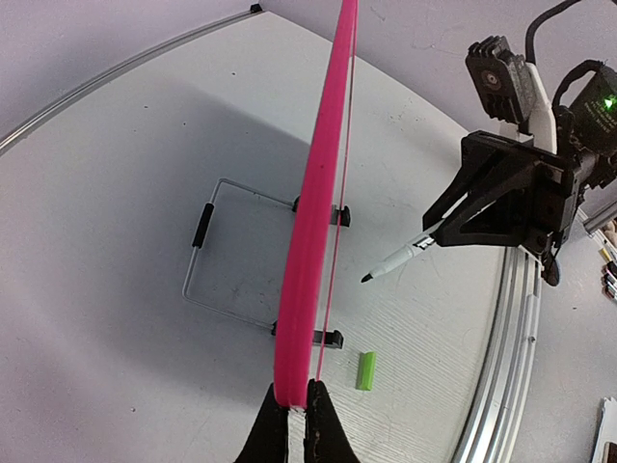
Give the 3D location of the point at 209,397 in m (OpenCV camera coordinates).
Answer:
(-0.086, 0.162, 0.273)

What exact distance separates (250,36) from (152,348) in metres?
0.618

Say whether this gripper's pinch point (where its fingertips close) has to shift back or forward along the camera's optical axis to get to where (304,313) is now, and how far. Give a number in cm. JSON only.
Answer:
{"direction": "back", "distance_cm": 4.3}

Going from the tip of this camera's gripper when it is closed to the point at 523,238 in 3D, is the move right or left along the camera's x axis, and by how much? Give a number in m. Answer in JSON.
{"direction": "right", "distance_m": 0.163}

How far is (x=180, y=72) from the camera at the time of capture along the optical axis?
492 mm

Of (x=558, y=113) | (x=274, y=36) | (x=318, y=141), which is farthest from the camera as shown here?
(x=274, y=36)

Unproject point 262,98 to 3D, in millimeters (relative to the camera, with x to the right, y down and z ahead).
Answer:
(-61, -207, 506)

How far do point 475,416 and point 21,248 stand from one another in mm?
576

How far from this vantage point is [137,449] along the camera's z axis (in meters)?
0.226

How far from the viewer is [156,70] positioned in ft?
1.572

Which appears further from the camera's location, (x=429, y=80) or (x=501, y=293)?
(x=429, y=80)

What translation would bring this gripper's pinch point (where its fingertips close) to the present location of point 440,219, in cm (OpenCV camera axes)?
(8.9, -5.6, 10.4)

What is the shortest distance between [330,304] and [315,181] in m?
0.312

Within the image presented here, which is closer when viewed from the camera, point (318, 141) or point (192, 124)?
point (318, 141)

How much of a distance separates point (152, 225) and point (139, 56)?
371 millimetres

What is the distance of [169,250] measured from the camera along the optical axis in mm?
336

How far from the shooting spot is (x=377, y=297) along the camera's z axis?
379 millimetres

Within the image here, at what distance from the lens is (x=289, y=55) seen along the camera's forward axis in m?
0.603

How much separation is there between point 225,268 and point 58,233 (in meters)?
0.201

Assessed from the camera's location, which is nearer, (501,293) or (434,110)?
(501,293)

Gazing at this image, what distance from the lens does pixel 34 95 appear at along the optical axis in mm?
362

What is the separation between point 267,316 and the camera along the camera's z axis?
0.331m

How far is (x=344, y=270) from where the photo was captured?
385 mm

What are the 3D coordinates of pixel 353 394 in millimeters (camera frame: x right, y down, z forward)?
(55, 177, 311)

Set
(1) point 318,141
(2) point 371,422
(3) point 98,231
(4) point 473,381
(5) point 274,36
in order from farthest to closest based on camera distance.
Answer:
(5) point 274,36 > (4) point 473,381 > (3) point 98,231 > (2) point 371,422 > (1) point 318,141

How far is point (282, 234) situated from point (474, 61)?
0.279 meters

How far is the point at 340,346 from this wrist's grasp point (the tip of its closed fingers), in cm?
24.8
